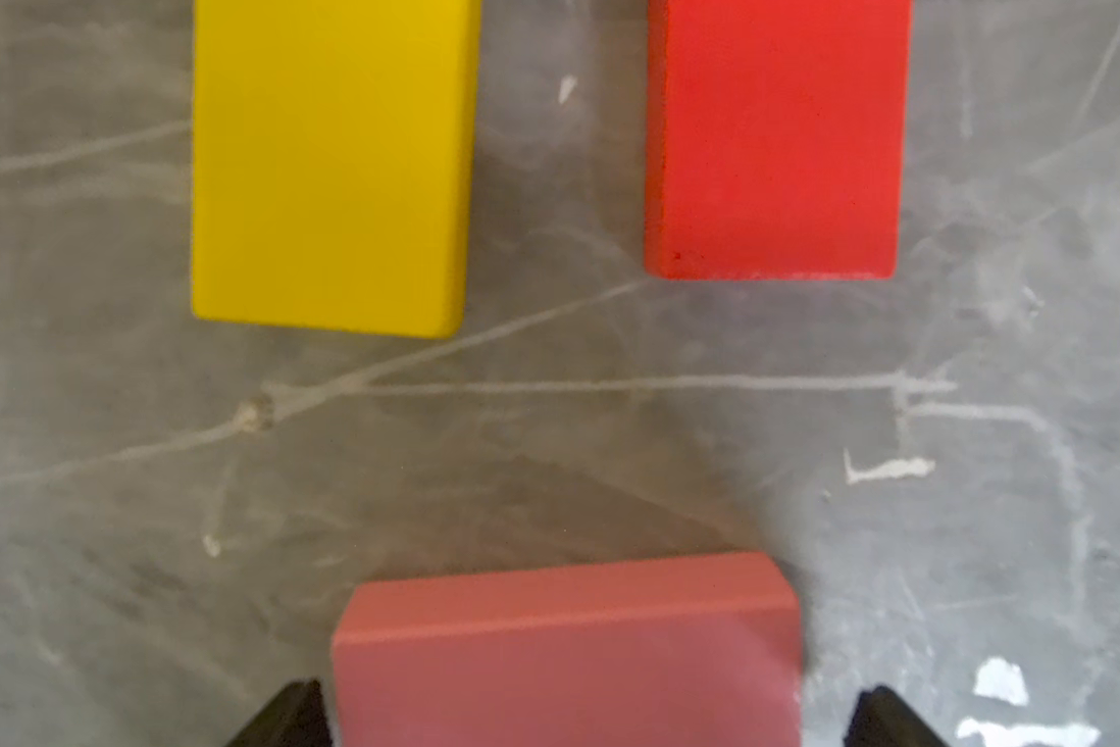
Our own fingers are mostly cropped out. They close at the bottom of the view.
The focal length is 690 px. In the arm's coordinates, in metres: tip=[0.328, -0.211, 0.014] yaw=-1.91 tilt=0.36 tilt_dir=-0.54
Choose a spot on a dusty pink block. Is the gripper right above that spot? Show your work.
Dusty pink block: pixel (565, 698)
Going straight down, the gripper lands at: (576, 723)
Offset right in the picture ≈ -0.002 m
Offset up in the picture ≈ 0.009 m
Picture right, in the arm's axes = (cos(yaw), sin(yaw)) = (cos(-1.91), sin(-1.91)) = (-0.333, -0.943)
Picture up, in the arm's axes = (-sin(yaw), cos(yaw)) = (0.943, -0.333)
Move = offset right · picture right + offset up · picture up = -0.002 · (-0.333, -0.943) + 0.009 · (0.943, -0.333) = (0.009, -0.001) m
New position = tip + move = (0.328, -0.211) + (0.009, -0.001) = (0.337, -0.212) m
Length of the move = √(0.009² + (-0.001)²) = 0.009 m
Lined up (within 0.02 m)? 0.009 < 0.02, so yes
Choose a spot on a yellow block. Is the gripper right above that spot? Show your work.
Yellow block: pixel (335, 39)
Going straight down, the gripper lands at: (576, 723)
Offset right in the picture ≈ -0.027 m
Offset up in the picture ≈ 0.084 m
Picture right, in the arm's axes = (cos(yaw), sin(yaw)) = (cos(-1.91), sin(-1.91)) = (-0.333, -0.943)
Picture up, in the arm's axes = (-sin(yaw), cos(yaw)) = (0.943, -0.333)
Move = offset right · picture right + offset up · picture up = -0.027 · (-0.333, -0.943) + 0.084 · (0.943, -0.333) = (0.088, -0.003) m
New position = tip + move = (0.328, -0.211) + (0.088, -0.003) = (0.416, -0.214) m
Length of the move = √(0.088² + (-0.003)²) = 0.088 m
Lined up (within 0.02 m)? 0.088 ≥ 0.02, so no
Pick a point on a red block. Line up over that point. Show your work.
Red block: pixel (781, 11)
Going straight down, the gripper lands at: (576, 723)
Offset right in the picture ≈ 0.023 m
Offset up in the picture ≈ 0.088 m
Picture right, in the arm's axes = (cos(yaw), sin(yaw)) = (cos(-1.91), sin(-1.91)) = (-0.333, -0.943)
Picture up, in the arm's axes = (-sin(yaw), cos(yaw)) = (0.943, -0.333)
Move = offset right · picture right + offset up · picture up = 0.023 · (-0.333, -0.943) + 0.088 · (0.943, -0.333) = (0.075, -0.051) m
New position = tip + move = (0.328, -0.211) + (0.075, -0.051) = (0.403, -0.262) m
Length of the move = √(0.075² + (-0.051)²) = 0.091 m
Lined up already (within 0.02 m)? 0.091 ≥ 0.02, so no
